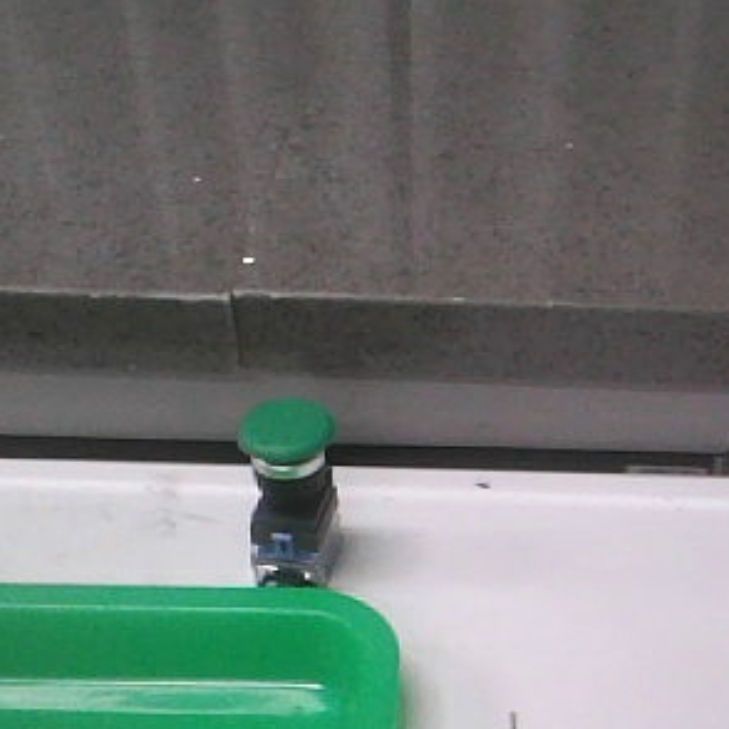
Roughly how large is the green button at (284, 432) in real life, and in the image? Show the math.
Real span ≈ 3.6 cm
Endpoints: (239, 432), (333, 432)
Span in the image = 333 - 239 = 94 px
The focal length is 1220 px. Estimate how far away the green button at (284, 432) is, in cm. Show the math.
Depth = focal length · real span / span in the image = 1220 · 3.6 / 94 = 46.7 cm
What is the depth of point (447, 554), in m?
0.535
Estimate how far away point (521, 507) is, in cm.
56.2
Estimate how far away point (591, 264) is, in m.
0.548
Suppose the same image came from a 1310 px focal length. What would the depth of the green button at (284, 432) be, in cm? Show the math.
Depth = focal length · real span / span in the image = 1310 · 3.6 / 94 = 50.2 cm
